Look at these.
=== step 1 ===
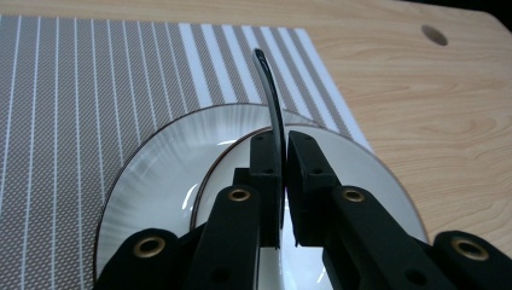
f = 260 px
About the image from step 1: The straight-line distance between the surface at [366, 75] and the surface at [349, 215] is 28.3 centimeters.
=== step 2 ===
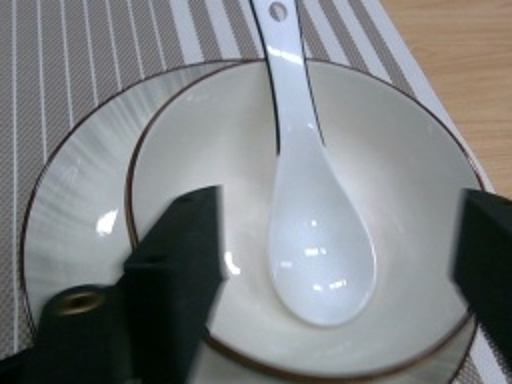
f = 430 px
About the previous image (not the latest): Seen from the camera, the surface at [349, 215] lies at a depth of 6.4 centimeters.
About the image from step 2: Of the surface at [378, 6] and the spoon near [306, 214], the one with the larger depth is the surface at [378, 6].
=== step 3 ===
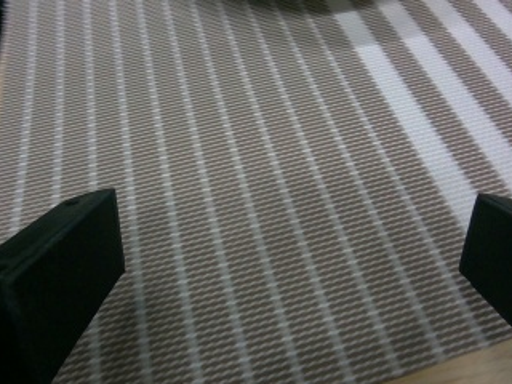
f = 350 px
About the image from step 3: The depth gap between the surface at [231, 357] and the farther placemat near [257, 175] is 2.8 centimeters.
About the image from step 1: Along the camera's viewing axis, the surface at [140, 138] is 18.9 centimeters out.
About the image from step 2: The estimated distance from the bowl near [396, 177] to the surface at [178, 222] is 10.8 centimeters.
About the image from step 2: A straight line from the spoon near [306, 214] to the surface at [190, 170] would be 4.6 centimeters long.
